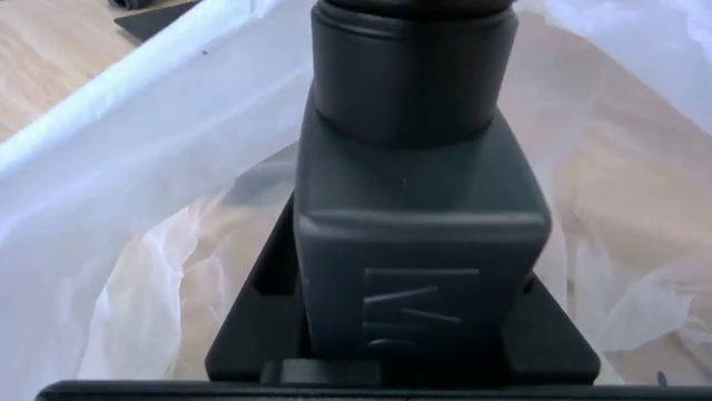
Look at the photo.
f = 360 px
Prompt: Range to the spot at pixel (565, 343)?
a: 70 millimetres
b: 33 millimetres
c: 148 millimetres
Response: a: 70 millimetres

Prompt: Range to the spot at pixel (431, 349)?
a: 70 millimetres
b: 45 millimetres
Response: a: 70 millimetres

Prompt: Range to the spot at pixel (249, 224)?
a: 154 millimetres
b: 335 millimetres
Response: a: 154 millimetres

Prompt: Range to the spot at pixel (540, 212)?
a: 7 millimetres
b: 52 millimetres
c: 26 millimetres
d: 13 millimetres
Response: b: 52 millimetres

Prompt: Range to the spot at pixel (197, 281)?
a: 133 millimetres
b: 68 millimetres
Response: a: 133 millimetres

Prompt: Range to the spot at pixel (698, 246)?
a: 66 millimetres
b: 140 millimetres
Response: b: 140 millimetres

